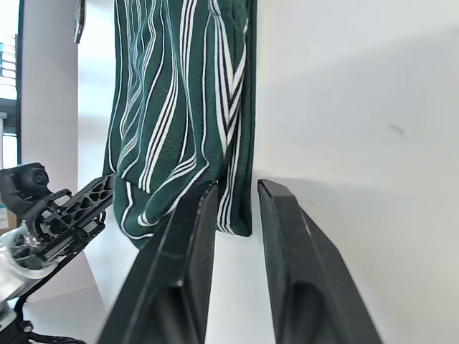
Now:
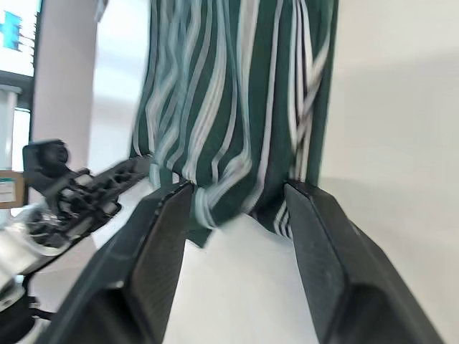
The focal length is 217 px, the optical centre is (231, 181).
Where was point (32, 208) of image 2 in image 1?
[15, 232]
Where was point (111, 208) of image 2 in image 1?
[91, 227]
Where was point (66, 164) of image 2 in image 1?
[46, 186]
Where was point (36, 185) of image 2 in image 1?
[15, 209]
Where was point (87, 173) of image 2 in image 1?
[68, 193]
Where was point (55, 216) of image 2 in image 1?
[35, 239]
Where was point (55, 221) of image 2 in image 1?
[36, 243]
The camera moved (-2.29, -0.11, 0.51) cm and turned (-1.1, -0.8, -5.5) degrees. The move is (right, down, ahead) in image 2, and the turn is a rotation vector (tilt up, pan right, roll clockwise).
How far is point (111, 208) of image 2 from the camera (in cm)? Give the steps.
In image 1: (91, 227)
Lens distortion: small
With the camera's turn undone = (91, 227) rotated by (1.1, 0.8, 5.5) degrees = (92, 209)
Shift in x = 92 - 111 = -19 px
Pixels from centre = 92 - 231 = -139 px
Depth = (focal length * move right - pixels from centre * move ahead) / shift = (217 * (-2.29) - (-139) * 0.51) / (-19) = (-496.93 - (-70.89)) / (-19) = -426.04 / (-19) = 22.4 cm
